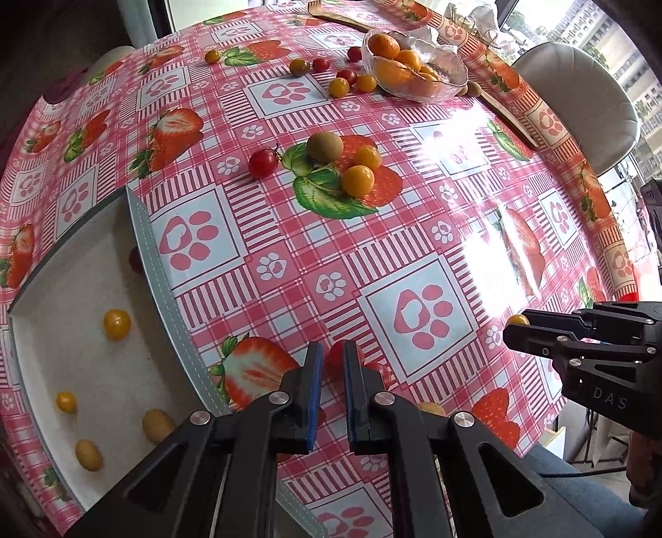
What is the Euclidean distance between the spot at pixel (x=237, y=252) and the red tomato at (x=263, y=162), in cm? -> Roughly 6.6 centimetres
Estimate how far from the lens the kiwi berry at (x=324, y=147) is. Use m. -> Roughly 0.168 metres
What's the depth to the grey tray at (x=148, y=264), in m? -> Roughly 0.123 metres
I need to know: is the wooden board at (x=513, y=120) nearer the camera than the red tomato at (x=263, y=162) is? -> No
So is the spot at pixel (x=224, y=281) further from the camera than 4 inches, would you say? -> Yes
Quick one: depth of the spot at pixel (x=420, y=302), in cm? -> Roughly 17.1 centimetres
